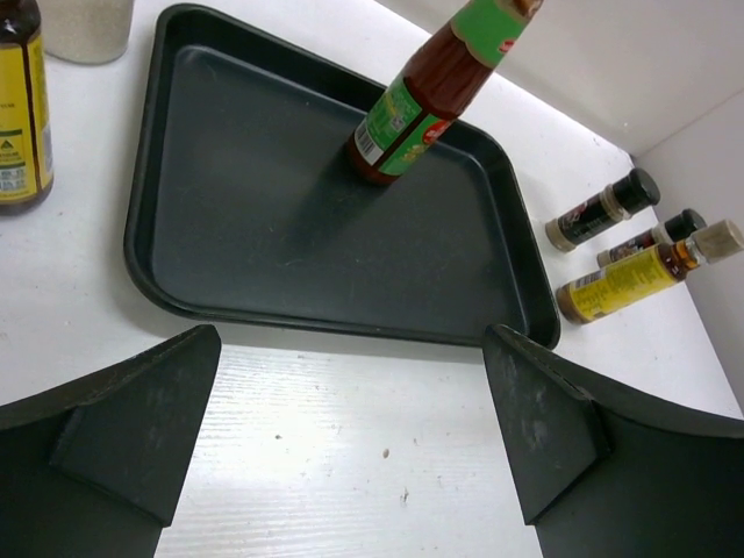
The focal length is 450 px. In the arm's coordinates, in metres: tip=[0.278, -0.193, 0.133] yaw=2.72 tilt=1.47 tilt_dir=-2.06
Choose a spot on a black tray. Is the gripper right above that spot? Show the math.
Black tray: at (254, 226)
Spot straight below the gripper: (227, 421)
Offset right in the picture ≈ -0.005 m, after correcting for the viewing angle (in raw pixels, the point is right of the landing spot)
Offset up in the picture ≈ 0.124 m
Picture right, in the arm's axes = (cos(yaw), sin(yaw)) = (cos(2.72), sin(2.72)) = (-0.912, 0.409)
Picture up, in the arm's axes = (-sin(yaw), cos(yaw)) = (-0.409, -0.912)
Move = offset right · picture right + offset up · picture up = -0.005 · (-0.912, 0.409) + 0.124 · (-0.409, -0.912) = (-0.046, -0.115) m
New position = tip + move = (0.278, -0.193) + (-0.046, -0.115) = (0.232, -0.308) m
Length of the move = √((-0.046)² + (-0.115)²) = 0.124 m
Lined up (within 0.02 m)? 0.124 ≥ 0.02, so no
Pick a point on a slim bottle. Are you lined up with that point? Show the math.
Slim bottle: at (448, 70)
Spot straight below the gripper: (227, 421)
Offset right in the picture ≈ 0.068 m
Offset up in the picture ≈ 0.205 m
Picture right, in the arm's axes = (cos(yaw), sin(yaw)) = (cos(2.72), sin(2.72)) = (-0.912, 0.409)
Picture up, in the arm's axes = (-sin(yaw), cos(yaw)) = (-0.409, -0.912)
Move = offset right · picture right + offset up · picture up = 0.068 · (-0.912, 0.409) + 0.205 · (-0.409, -0.912) = (-0.146, -0.159) m
New position = tip + move = (0.278, -0.193) + (-0.146, -0.159) = (0.132, -0.352) m
Length of the move = √((-0.146)² + (-0.159)²) = 0.216 m
Lined up (within 0.02 m)? 0.216 ≥ 0.02, so no
